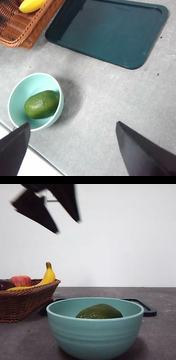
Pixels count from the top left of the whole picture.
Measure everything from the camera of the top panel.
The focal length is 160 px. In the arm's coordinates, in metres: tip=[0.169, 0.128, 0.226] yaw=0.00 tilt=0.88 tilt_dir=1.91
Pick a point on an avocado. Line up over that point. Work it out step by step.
Avocado: pixel (41, 104)
Spot straight below the gripper: (116, 150)
Gap right in the picture: about -0.126 m
Gap up in the picture: about 0.082 m
Picture right, in the arm's axes = (cos(yaw), sin(yaw)) = (cos(0.00), sin(0.00)) = (1.000, 0.000)
Picture up, in the arm's axes = (-sin(yaw), cos(yaw)) = (0.000, 1.000)
Move = gap right * picture right + gap up * picture up = -0.126 * (1.000, 0.000) + 0.082 * (0.000, 1.000) = (-0.126, 0.082) m
Goal = tip + move = (0.169, 0.128) + (-0.126, 0.082) = (0.043, 0.210) m
Distance to move = sqrt((-0.126)^2 + 0.082^2) = 0.150 m
Lined up to begin with (within 0.02 m)? 0.150 >= 0.02, so no
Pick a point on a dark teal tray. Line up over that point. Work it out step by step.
Dark teal tray: pixel (110, 29)
Spot straight below the gripper: (116, 150)
Gap right in the picture: about 0.017 m (measured parallel to the ground, though from here the point appears left of the landing spot)
Gap up in the picture: about 0.263 m
Picture right, in the arm's axes = (cos(yaw), sin(yaw)) = (cos(0.00), sin(0.00)) = (1.000, 0.000)
Picture up, in the arm's axes = (-sin(yaw), cos(yaw)) = (0.000, 1.000)
Move = gap right * picture right + gap up * picture up = 0.017 * (1.000, 0.000) + 0.263 * (0.000, 1.000) = (0.017, 0.263) m
Goal = tip + move = (0.169, 0.128) + (0.017, 0.263) = (0.186, 0.391) m
Distance to move = sqrt(0.017^2 + 0.263^2) = 0.264 m
Lined up to begin with (within 0.02 m)? 0.264 >= 0.02, so no
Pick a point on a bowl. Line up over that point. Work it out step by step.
Bowl: pixel (31, 85)
Spot straight below the gripper: (116, 150)
Gap right in the picture: about -0.167 m
Gap up in the picture: about 0.138 m
Picture right, in the arm's axes = (cos(yaw), sin(yaw)) = (cos(0.00), sin(0.00)) = (1.000, 0.000)
Picture up, in the arm's axes = (-sin(yaw), cos(yaw)) = (0.000, 1.000)
Move = gap right * picture right + gap up * picture up = -0.167 * (1.000, 0.000) + 0.138 * (0.000, 1.000) = (-0.167, 0.138) m
Goal = tip + move = (0.169, 0.128) + (-0.167, 0.138) = (0.002, 0.266) m
Distance to move = sqrt((-0.167)^2 + 0.138^2) = 0.217 m
Lined up to begin with (within 0.02 m)? 0.217 >= 0.02, so no
